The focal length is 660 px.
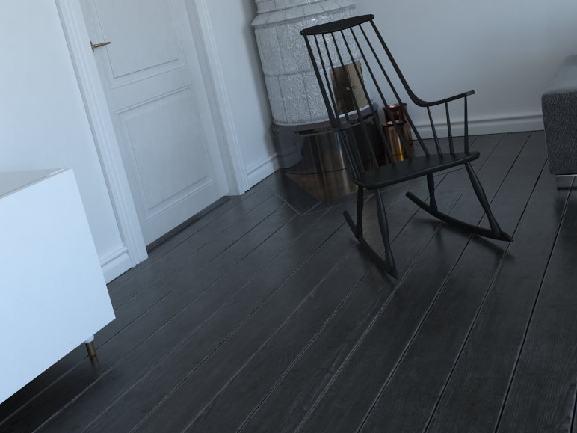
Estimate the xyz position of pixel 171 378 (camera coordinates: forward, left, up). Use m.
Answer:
(2.33, 0.40, -0.55)

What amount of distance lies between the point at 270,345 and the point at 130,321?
0.74 meters

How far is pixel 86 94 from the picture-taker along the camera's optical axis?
313 centimetres

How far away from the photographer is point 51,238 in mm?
2324

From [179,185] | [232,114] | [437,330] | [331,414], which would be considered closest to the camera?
[331,414]

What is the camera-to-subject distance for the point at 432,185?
307cm

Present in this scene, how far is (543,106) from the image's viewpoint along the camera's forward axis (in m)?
3.09

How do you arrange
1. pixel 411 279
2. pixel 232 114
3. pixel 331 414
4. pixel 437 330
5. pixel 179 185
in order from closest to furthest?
pixel 331 414, pixel 437 330, pixel 411 279, pixel 179 185, pixel 232 114

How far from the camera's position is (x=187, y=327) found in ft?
8.73

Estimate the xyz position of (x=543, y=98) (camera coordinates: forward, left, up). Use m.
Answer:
(3.07, -1.21, 0.56)

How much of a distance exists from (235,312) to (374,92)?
2.52 meters

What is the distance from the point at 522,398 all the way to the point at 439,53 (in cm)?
300

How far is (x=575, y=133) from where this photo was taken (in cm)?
307

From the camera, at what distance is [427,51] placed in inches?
173

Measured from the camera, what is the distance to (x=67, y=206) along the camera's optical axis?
238 cm

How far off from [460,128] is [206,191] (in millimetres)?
1789

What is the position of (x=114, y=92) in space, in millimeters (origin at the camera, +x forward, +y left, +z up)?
(3404, 913, 650)

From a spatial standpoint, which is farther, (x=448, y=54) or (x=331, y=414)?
(x=448, y=54)

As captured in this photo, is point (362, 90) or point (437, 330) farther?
point (362, 90)

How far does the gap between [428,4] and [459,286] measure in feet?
8.02

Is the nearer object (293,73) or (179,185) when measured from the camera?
(179,185)

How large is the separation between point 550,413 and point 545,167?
2.06 metres

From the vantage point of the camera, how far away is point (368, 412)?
1.94 metres
